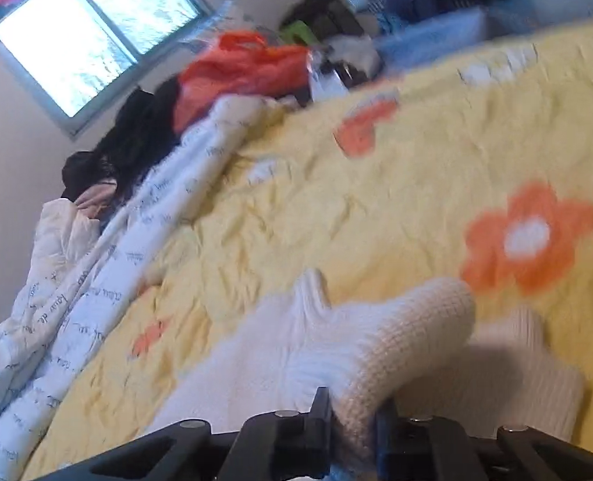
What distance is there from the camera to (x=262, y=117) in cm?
79.3

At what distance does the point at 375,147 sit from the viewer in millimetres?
476

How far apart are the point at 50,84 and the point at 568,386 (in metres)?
2.453

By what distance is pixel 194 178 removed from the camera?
0.689 metres

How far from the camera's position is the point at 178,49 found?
7.318 feet

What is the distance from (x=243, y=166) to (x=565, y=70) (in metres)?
0.506

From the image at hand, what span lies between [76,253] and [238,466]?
0.912 metres

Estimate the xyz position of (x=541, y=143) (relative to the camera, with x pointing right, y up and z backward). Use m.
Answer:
(0.198, 0.086, -0.310)

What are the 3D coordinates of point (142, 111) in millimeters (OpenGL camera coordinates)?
(-438, 371, -1137)

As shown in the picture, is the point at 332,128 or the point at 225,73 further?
the point at 225,73

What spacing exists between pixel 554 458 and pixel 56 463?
594 millimetres

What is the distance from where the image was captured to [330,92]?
777mm

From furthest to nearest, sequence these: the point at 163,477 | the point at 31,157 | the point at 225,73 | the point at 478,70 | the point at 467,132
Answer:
the point at 31,157, the point at 225,73, the point at 478,70, the point at 467,132, the point at 163,477

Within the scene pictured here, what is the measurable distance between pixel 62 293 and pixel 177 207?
27.3 cm

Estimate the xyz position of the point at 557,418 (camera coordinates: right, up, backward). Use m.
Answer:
(0.102, -0.069, -0.138)

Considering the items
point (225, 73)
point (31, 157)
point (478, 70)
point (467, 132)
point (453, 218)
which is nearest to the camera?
point (453, 218)

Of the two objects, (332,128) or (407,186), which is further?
(332,128)

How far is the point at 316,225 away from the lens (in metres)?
0.444

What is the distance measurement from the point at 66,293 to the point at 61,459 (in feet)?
1.027

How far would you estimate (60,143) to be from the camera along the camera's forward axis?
6.364ft

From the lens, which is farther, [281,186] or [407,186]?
[281,186]

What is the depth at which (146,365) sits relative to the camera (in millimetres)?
464

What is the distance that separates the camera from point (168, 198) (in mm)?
687
